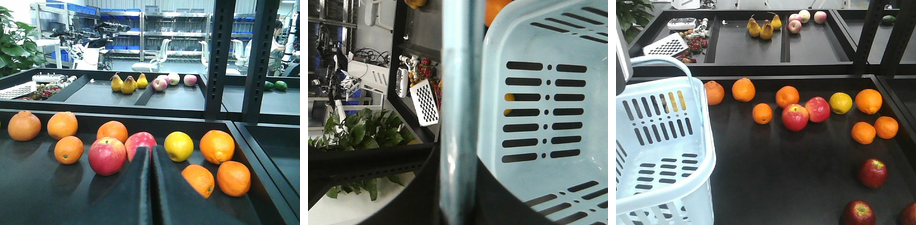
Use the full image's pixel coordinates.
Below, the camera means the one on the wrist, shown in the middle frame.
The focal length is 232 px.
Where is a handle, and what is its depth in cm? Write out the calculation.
Location: (458, 70)
Endpoints: (441, 112), (478, 112)
Apparent size = 478 − 441 = 37 px
Actual size ≈ 1.2 cm
Depth = focal length × actual size ÷ apparent size = 232 × 1.2 ÷ 37 = 7.5 cm
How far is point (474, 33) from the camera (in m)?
0.069
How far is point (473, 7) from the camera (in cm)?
6.7
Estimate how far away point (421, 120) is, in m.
1.193
